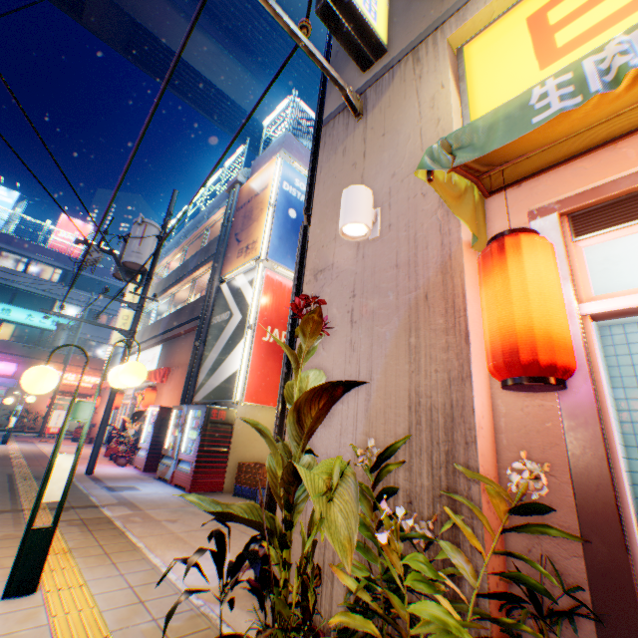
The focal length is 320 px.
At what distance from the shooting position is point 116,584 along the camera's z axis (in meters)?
3.15

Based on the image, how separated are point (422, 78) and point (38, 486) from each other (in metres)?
9.93

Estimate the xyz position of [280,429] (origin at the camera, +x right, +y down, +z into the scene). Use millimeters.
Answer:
(-452, 1298, 3758)

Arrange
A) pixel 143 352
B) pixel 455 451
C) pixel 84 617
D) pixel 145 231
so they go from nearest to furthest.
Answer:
pixel 455 451 → pixel 84 617 → pixel 145 231 → pixel 143 352

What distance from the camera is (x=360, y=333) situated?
111 inches

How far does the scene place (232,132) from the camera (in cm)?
2817

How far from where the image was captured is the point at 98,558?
368cm

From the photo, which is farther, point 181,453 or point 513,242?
point 181,453

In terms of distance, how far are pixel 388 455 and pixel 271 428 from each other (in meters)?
8.29

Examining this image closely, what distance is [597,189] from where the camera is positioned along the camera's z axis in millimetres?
2082

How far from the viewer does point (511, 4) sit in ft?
9.55

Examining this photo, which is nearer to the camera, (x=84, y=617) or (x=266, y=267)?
(x=84, y=617)

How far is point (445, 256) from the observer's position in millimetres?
2436

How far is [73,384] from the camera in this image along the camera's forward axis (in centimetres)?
2914

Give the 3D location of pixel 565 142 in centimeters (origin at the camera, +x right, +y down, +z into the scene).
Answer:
(167, -120, 216)

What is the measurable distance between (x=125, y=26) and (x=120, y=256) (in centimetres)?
2061

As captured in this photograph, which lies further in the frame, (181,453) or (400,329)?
(181,453)

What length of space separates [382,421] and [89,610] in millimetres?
2954

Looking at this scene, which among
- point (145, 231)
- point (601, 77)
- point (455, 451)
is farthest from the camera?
point (145, 231)

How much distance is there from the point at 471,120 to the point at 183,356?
13632 millimetres

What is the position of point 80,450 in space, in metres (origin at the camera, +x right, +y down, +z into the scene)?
(-2.45, 1.34, 3.27)

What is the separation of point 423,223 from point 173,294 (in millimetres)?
17442

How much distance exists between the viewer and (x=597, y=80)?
1311 mm
